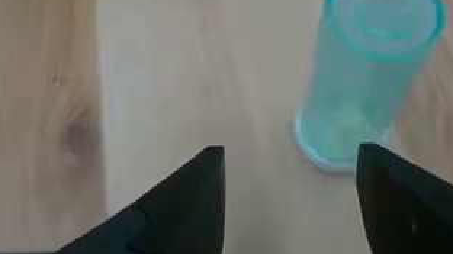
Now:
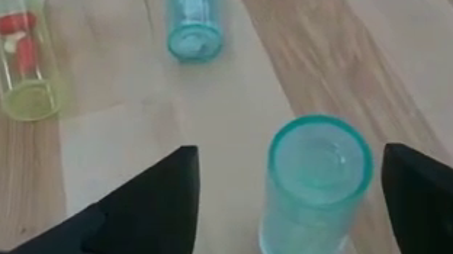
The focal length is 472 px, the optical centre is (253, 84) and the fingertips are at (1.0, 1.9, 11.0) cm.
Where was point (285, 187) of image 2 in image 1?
[345, 36]
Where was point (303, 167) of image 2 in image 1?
[366, 14]
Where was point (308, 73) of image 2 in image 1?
out of view
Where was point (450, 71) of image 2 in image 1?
out of view
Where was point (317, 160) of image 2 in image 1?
[382, 7]
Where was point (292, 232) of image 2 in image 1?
[345, 94]
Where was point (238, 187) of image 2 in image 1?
[279, 64]
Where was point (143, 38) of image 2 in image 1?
out of view
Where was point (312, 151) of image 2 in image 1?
out of view
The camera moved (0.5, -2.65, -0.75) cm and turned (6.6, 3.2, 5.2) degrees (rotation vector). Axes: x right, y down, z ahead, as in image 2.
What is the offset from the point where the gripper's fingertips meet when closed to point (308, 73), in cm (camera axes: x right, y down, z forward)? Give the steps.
In image 1: out of view, so can't triangulate
Estimated depth ≈ 19.3 cm
Right of the camera = (x - centre x) * depth / focal length = (308 - 253) * 19.3 / 472 = 2.2 cm
Down from the camera = (y - centre y) * depth / focal length = (73 - 84) * 19.3 / 472 = -0.4 cm
From the fingertips = (right, down, depth) - fingertips = (2.2, -0.4, 19.3) - (1.0, 1.9, 11.0) = (1.2, -2.3, 8.3) cm
Would the fingertips close on that exact spot? no
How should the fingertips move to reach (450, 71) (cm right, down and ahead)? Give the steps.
In image 1: out of view, so can't triangulate
Estimated depth ≈ 19.2 cm
Right of the camera = (x - centre x) * depth / focal length = (450 - 253) * 19.2 / 472 = 8.0 cm
Down from the camera = (y - centre y) * depth / focal length = (71 - 84) * 19.2 / 472 = -0.5 cm
From the fingertips = (right, down, depth) - fingertips = (8.0, -0.5, 19.2) - (1.0, 1.9, 11.0) = (7.0, -2.4, 8.2) cm
Would the fingertips close on that exact spot? no
